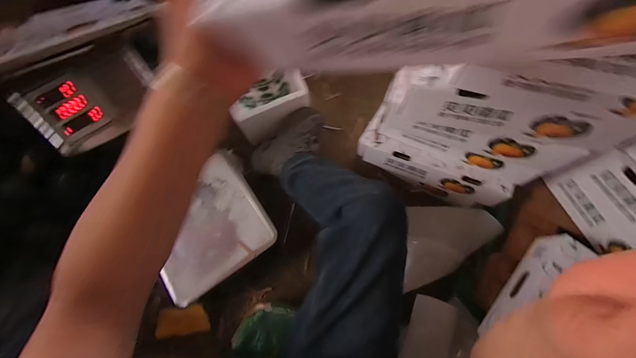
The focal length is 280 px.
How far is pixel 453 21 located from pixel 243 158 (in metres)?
0.750

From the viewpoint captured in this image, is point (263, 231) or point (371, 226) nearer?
point (371, 226)

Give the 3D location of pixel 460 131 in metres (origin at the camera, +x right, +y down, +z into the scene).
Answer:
(0.279, -0.093, 0.547)

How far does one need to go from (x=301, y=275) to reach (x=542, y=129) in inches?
24.51

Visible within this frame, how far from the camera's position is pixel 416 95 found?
0.459 metres

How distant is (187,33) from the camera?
7.38 inches

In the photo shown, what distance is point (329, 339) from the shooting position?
18.28 inches

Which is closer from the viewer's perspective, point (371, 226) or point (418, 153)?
point (371, 226)

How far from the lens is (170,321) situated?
71.5 centimetres

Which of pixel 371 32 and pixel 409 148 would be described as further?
pixel 409 148

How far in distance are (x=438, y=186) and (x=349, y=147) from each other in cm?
29.1

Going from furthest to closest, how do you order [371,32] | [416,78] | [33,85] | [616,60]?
[33,85]
[416,78]
[616,60]
[371,32]

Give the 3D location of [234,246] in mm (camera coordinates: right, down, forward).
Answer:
(-220, 178, 734)

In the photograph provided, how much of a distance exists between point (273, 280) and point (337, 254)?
0.332 meters

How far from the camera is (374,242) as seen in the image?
0.477m

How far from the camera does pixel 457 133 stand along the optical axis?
0.550m

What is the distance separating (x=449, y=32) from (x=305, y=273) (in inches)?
27.72

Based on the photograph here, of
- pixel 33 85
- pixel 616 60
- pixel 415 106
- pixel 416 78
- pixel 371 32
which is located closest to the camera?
pixel 371 32

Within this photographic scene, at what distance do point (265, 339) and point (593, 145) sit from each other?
0.702 m

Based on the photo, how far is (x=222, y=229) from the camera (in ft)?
2.435

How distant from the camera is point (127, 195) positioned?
22.9cm

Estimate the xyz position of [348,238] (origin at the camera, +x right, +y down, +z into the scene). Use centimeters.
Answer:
(5.5, 10.7, 49.9)

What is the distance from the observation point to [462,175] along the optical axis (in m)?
0.666
